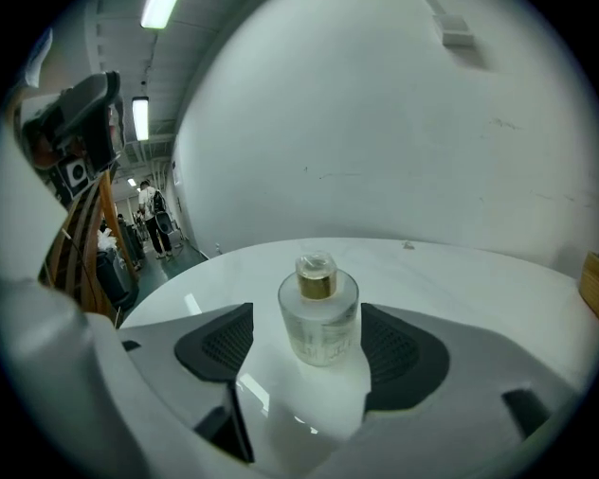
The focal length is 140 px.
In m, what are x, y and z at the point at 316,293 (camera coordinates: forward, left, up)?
(0.100, -0.012, -0.040)

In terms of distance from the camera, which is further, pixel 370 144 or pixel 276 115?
pixel 276 115

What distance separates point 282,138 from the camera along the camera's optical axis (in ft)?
1.600

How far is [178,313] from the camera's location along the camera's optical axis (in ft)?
0.662

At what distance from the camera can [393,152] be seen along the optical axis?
0.294 metres

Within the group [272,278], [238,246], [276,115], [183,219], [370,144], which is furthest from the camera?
[183,219]

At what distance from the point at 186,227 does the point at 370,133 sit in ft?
11.634

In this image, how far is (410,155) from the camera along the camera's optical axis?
270 mm

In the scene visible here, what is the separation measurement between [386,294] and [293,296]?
171mm

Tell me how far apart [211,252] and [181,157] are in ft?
5.241

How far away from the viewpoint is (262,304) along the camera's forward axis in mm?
218

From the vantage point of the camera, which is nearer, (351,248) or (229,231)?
(351,248)

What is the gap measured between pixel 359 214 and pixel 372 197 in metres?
0.064

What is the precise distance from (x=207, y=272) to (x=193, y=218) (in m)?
2.122

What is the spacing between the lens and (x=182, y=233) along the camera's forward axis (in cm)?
342.7

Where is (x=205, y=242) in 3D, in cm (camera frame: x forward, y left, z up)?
(178.0, 130.7, -5.2)

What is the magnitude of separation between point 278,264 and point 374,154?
38.3 centimetres

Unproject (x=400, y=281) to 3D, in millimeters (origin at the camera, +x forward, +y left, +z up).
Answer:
(213, -175, -75)

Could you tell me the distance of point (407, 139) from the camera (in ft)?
0.855

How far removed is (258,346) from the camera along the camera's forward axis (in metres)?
0.151

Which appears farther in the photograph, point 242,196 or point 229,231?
point 229,231

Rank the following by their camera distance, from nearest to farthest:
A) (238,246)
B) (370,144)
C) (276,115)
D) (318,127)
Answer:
(370,144)
(318,127)
(276,115)
(238,246)

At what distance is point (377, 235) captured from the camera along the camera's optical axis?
39.5 cm
